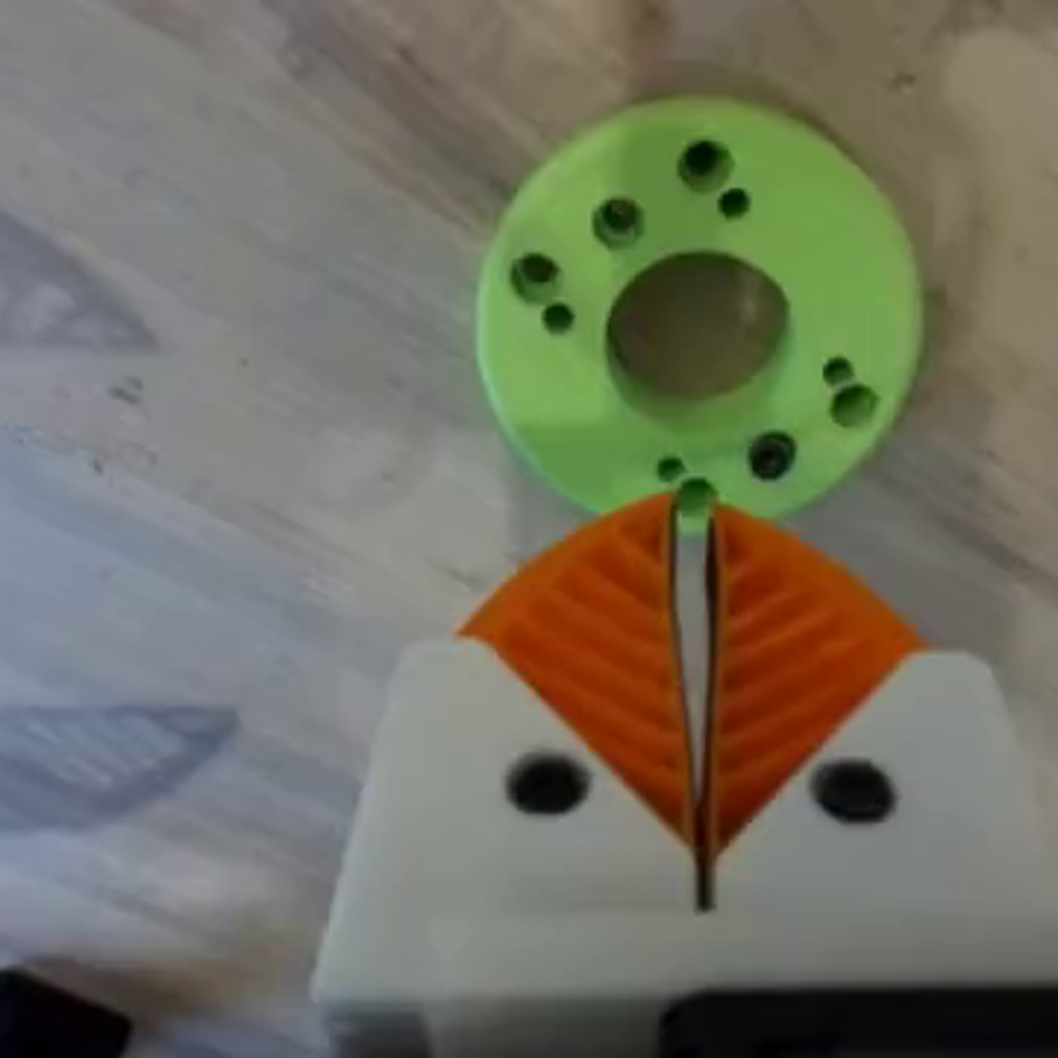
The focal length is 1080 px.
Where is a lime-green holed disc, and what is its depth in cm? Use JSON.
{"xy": [739, 189], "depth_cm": 20.4}
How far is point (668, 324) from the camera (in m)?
0.230
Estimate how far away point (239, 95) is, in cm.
20.6
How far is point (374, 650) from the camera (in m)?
0.271
